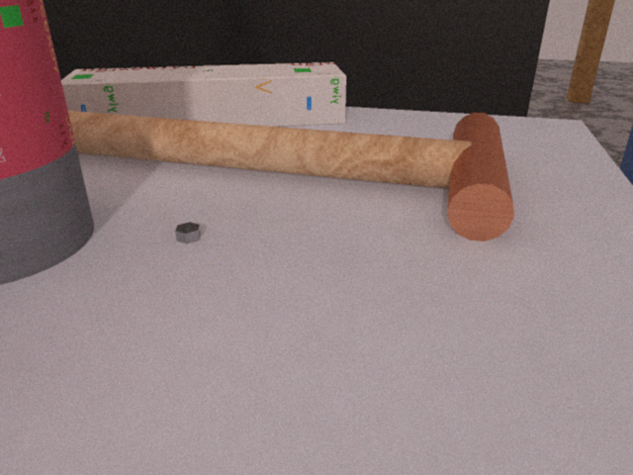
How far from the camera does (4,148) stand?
0.586ft

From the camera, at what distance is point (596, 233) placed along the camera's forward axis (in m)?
0.231

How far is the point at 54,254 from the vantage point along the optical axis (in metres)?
0.206

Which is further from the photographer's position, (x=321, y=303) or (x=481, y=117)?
(x=481, y=117)

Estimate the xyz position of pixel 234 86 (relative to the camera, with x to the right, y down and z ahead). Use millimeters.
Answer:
(-55, -102, 352)

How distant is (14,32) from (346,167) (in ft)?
0.507

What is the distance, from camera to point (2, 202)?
0.184m

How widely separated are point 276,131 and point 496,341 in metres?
0.164

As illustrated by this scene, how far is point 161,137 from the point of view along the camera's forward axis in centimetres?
28.9

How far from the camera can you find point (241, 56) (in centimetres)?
71.0

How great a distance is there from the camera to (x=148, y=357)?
16.0cm

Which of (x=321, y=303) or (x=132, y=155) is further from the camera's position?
(x=132, y=155)

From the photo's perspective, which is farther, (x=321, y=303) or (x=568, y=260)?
(x=568, y=260)

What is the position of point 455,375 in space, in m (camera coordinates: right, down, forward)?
(0.041, 0.041, 0.153)

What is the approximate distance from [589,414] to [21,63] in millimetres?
207

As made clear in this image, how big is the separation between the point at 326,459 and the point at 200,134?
0.667 feet

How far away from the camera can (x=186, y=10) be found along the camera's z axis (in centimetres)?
69.7
